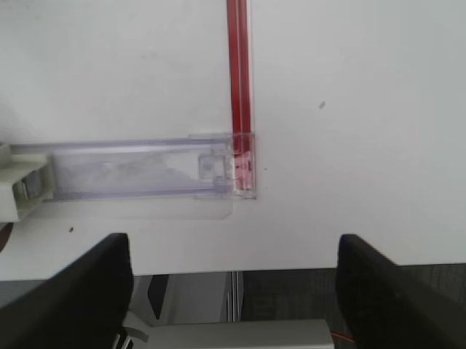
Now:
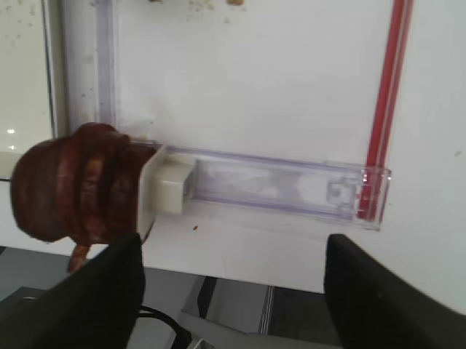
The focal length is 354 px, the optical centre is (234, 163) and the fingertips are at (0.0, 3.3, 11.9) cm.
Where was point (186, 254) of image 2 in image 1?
[69, 259]
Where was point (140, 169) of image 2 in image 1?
out of view
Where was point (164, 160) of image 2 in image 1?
[7, 162]
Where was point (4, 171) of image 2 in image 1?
out of view
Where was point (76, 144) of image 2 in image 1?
out of view
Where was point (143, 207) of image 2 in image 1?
out of view
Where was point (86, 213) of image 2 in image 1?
out of view
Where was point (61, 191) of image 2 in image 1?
out of view
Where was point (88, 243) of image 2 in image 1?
out of view
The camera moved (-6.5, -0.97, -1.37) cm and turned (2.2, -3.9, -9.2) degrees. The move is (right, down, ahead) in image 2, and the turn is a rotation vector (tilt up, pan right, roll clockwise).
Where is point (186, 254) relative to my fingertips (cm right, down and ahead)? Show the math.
Match in image 1: (69, 259)
Lens distortion: small
Without the rotation = (69, 259) rotated by (-2.2, 3.9, 9.2) degrees = (82, 245)
Disparity in x = 82 - 186 = -104 px
Pixels from centre = 82 - 234 = -152 px
Depth = (focal length * move right - pixels from centre * move ahead) / disparity = (354 * (-6.5) - (-152) * (-1.37)) / (-104) = (-2301 - 208.24) / (-104) = -2509.24 / (-104) = 24.1 cm
Right of the camera = (x - centre x) * depth / focal length = (186 - 234) * 24.1 / 354 = -3.3 cm
Down from the camera = (y - centre y) * depth / focal length = (254 - 163) * 24.1 / 354 = 6.2 cm
Offset = (right, down, depth) - fingertips = (-3.3, 6.2, 24.1) - (0.0, 3.3, 11.9) = (-3.3, 2.9, 12.2) cm
Would the fingertips close on that exact spot? no
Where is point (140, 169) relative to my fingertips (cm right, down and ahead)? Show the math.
Match in image 1: out of view, so can't triangulate
Depth ~ 17.0 cm
Right of the camera = (x - centre x) * depth / focal length = (140 - 234) * 17.0 / 354 = -4.5 cm
Down from the camera = (y - centre y) * depth / focal length = (169 - 163) * 17.0 / 354 = 0.3 cm
Offset = (right, down, depth) - fingertips = (-4.5, 0.3, 17.0) - (0.0, 3.3, 11.9) = (-4.5, -3.0, 5.1) cm
Would the fingertips close on that exact spot? no
